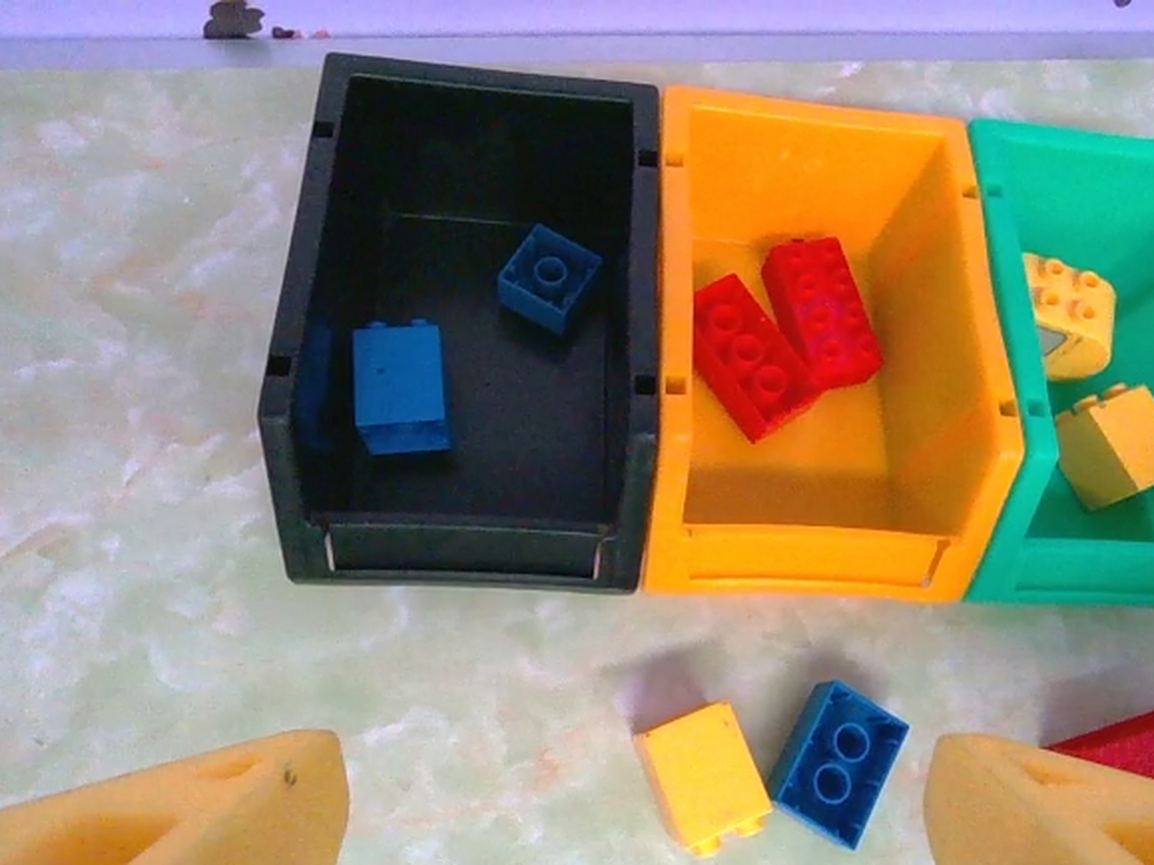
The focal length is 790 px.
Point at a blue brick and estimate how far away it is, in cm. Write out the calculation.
Position in the image: (828, 778)
Edge pixels: (807, 823), (868, 702)
Apparent span = sqrt((868 - 807)**2 + (823 - 702)**2) = 136 px
Physical span ~ 4.8 cm
Distance from the camera = focal length * physical span / apparent span = 790 * 4.8 / 136 = 27.9 cm
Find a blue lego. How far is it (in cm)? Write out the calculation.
Position in the image: (543, 284)
Edge pixels: (524, 317), (567, 239)
Apparent span = sqrt((567 - 524)**2 + (317 - 239)**2) = 89 px
Physical span ~ 3.7 cm
Distance from the camera = focal length * physical span / apparent span = 790 * 3.7 / 89 = 32.8 cm
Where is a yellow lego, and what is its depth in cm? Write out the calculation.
Position in the image: (708, 786)
Edge pixels: (679, 718), (727, 833)
Apparent span = sqrt((727 - 679)**2 + (833 - 718)**2) = 125 px
Physical span ~ 3.9 cm
Distance from the camera = focal length * physical span / apparent span = 790 * 3.9 / 125 = 24.6 cm
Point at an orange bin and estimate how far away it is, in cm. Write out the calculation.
Position in the image: (875, 497)
Edge pixels: (830, 591), (848, 111)
Apparent span = sqrt((848 - 830)**2 + (591 - 111)**2) = 480 px
Physical span ~ 18.0 cm
Distance from the camera = focal length * physical span / apparent span = 790 * 18.0 / 480 = 29.6 cm
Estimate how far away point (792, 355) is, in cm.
31.7
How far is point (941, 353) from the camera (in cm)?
29.4
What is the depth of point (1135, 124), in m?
0.421
